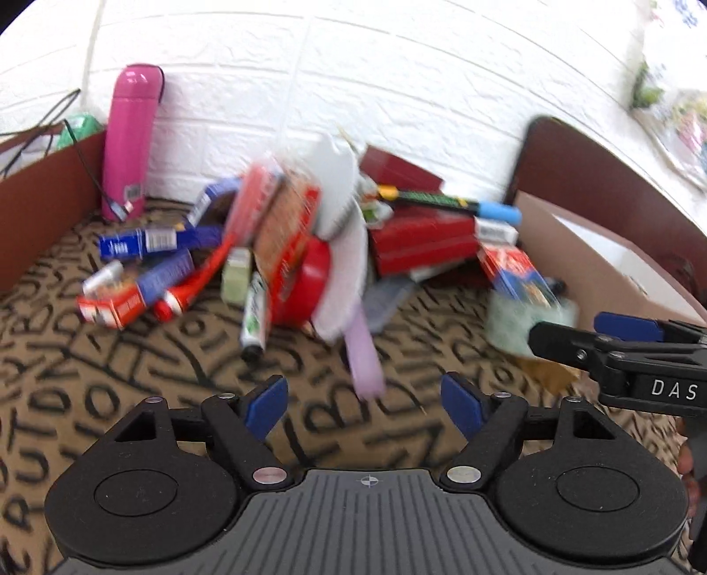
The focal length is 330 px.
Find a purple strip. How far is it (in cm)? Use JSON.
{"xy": [364, 354], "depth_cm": 22.0}
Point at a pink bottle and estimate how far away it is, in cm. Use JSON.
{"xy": [128, 142], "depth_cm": 28.3}
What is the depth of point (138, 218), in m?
0.329
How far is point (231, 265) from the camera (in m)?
0.265
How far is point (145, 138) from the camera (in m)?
0.302
